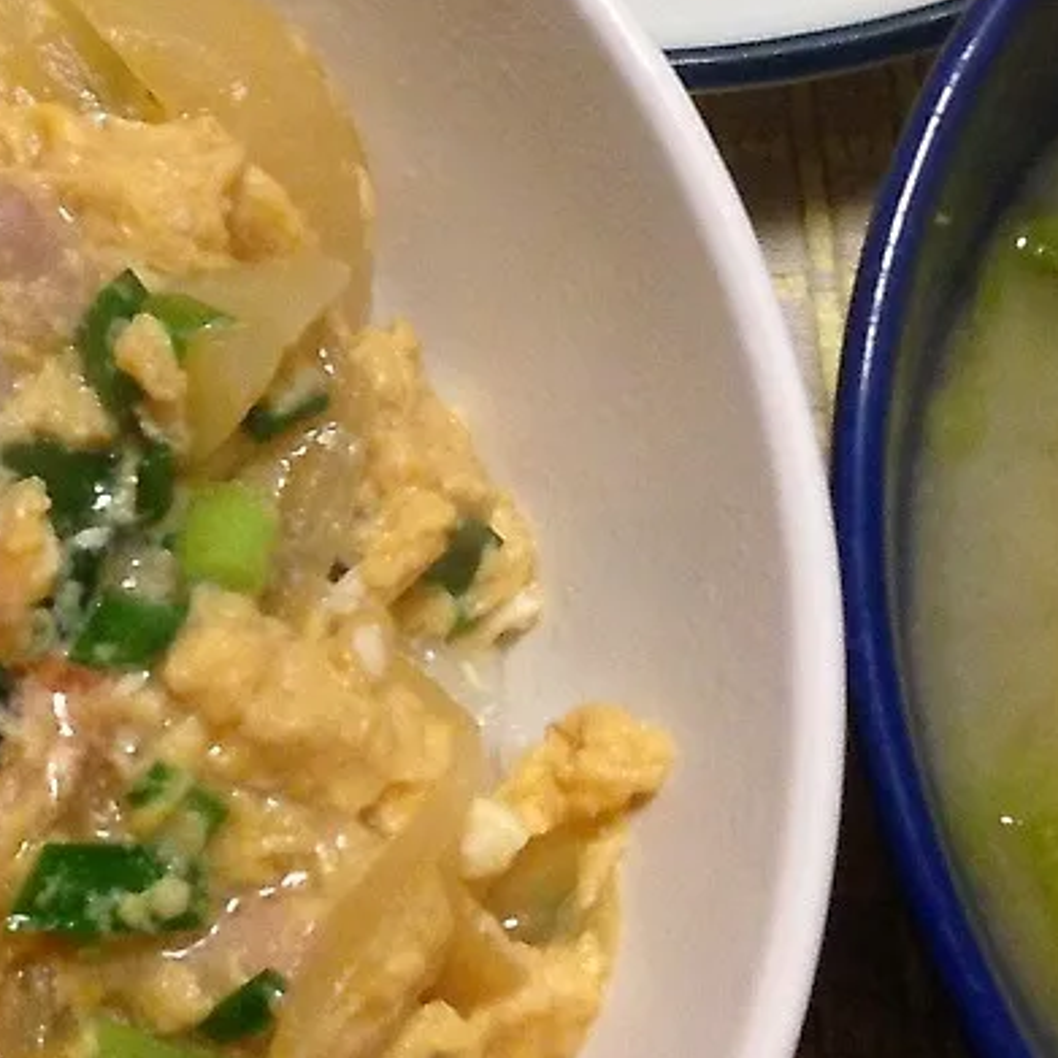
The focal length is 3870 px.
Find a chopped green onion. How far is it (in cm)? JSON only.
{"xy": [106, 891], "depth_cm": 33.8}
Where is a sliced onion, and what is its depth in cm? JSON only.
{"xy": [377, 913], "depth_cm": 34.3}
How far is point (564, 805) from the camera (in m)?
0.359
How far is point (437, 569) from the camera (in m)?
0.371
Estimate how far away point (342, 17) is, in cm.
37.8
